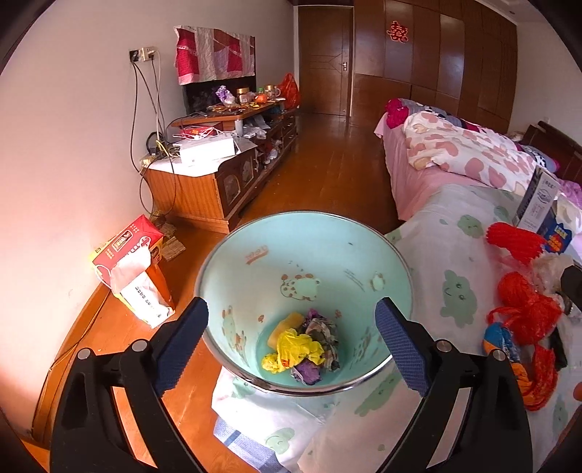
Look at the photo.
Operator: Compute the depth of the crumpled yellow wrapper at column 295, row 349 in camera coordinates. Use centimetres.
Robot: 30.7
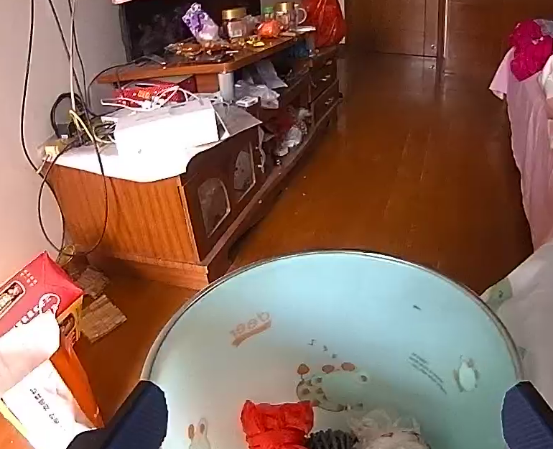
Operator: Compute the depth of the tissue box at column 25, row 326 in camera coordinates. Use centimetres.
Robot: 81.4
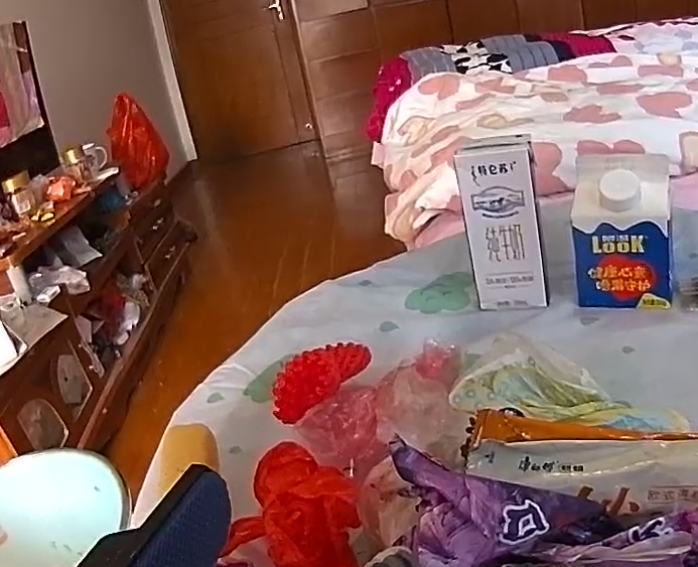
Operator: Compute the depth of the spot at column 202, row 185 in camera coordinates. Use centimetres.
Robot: 377.0
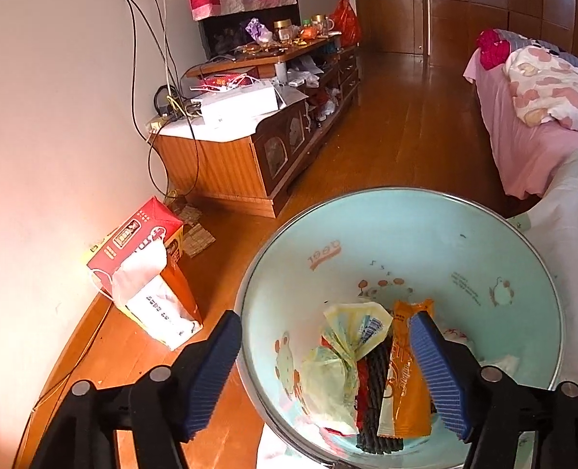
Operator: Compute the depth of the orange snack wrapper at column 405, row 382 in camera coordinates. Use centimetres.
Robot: 23.3
